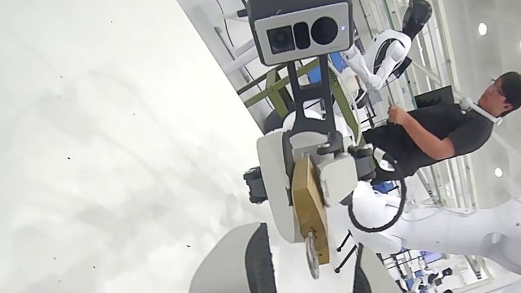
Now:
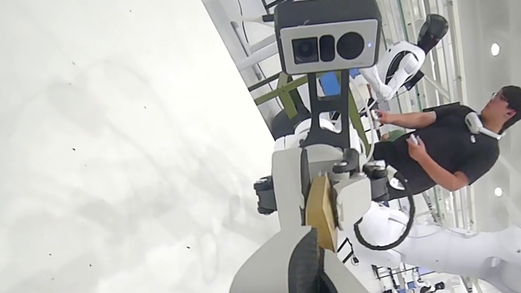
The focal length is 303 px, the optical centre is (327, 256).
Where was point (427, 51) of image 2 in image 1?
[413, 36]
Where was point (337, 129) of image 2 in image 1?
[323, 117]
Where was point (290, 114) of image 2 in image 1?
[281, 113]
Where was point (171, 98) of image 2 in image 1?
[159, 104]
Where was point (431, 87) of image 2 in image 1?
[421, 73]
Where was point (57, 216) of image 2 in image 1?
[58, 222]
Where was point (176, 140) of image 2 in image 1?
[167, 144]
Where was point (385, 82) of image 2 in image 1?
[374, 72]
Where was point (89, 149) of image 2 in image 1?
[84, 157]
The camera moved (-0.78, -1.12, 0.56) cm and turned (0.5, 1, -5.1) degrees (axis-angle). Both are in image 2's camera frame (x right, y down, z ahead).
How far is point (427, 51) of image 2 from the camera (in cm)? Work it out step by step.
In image 1: (413, 36)
Lens distortion: too large to triangulate
Depth by eye ≈ 227.1 cm
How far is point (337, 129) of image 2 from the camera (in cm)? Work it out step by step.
In image 1: (323, 117)
Lens distortion: small
Without the rotation = (323, 117) rotated by (-0.5, -1, 5.1) degrees = (330, 120)
Shift in y = 120 − 129 = -9 px, too small to triangulate
Depth by eye ≈ 26.5 cm
